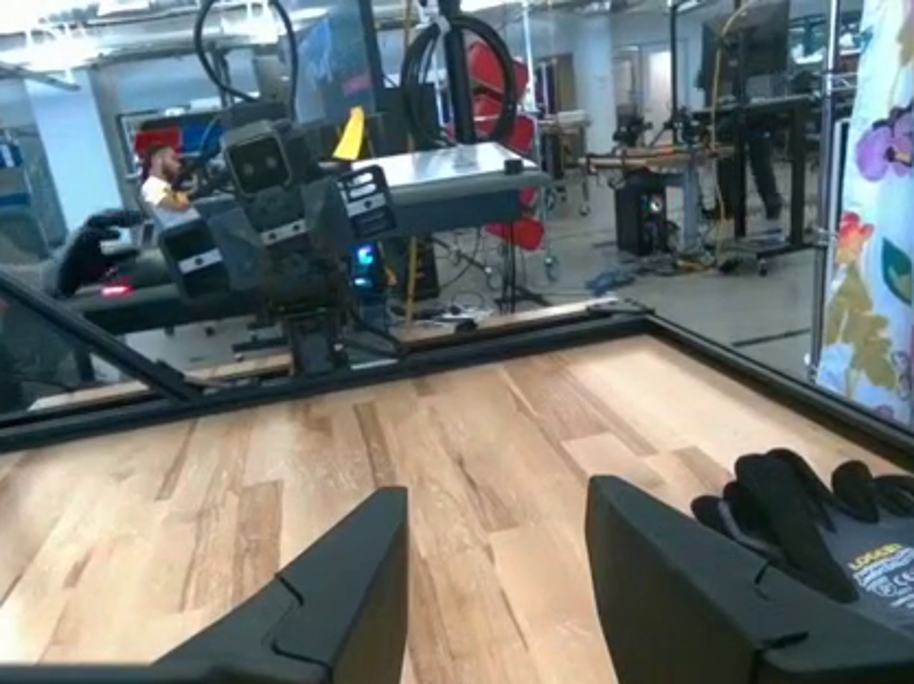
How much should the end effector move right or left, up or down, and forward or back to get to the glove seen at (869, 540), in inches? Positive means right and down and forward.
=> 8.5, 5.6, 8.7
